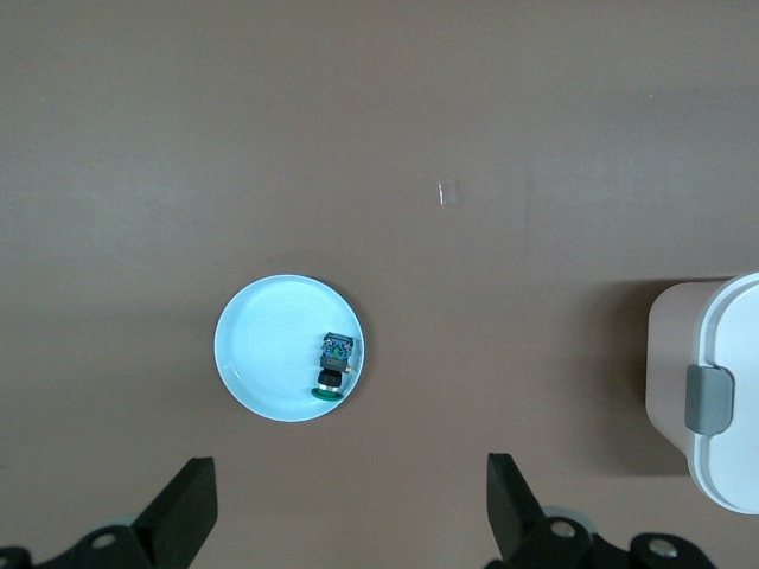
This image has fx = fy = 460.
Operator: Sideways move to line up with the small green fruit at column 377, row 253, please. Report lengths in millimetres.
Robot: I can't tell, because I don't see any small green fruit.
